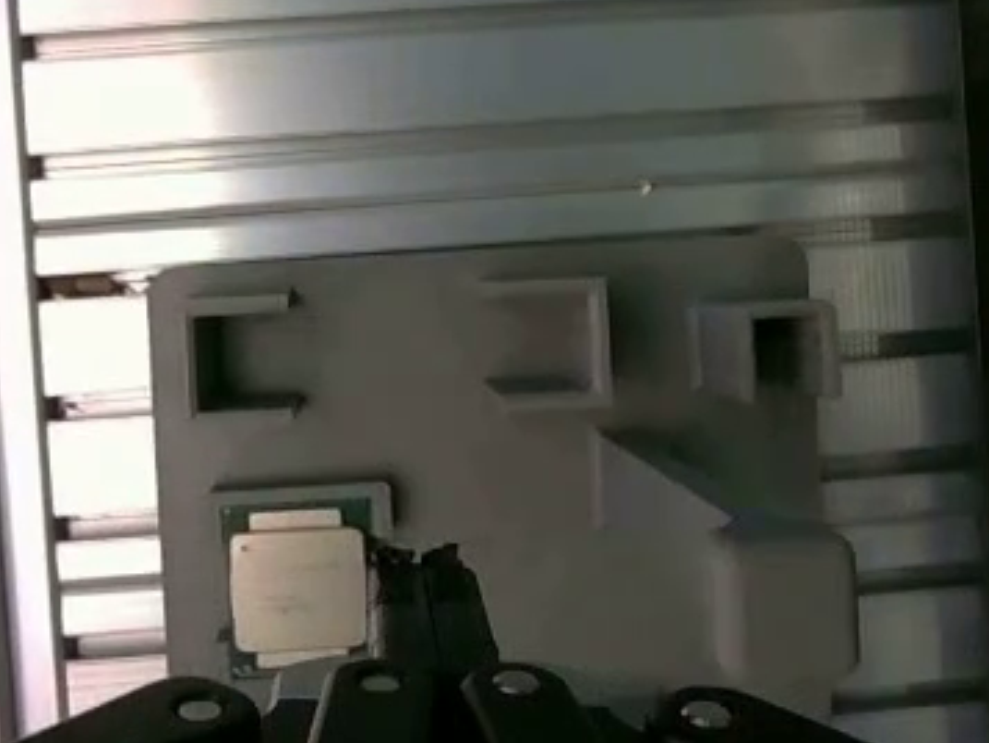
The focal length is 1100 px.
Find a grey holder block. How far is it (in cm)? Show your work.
Position in the image: (749, 345)
Endpoints: (694, 353), (838, 348)
Apparent span = √((838 − 694)² + (353 − 348)²) = 144 px
Actual span ≈ 4.5 cm
Distance from the camera = focal length × actual span ÷ apparent span = 1100 × 4.5 ÷ 144 = 34.4 cm
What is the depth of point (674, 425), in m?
0.360
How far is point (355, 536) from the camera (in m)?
0.341
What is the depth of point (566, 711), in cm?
10.8
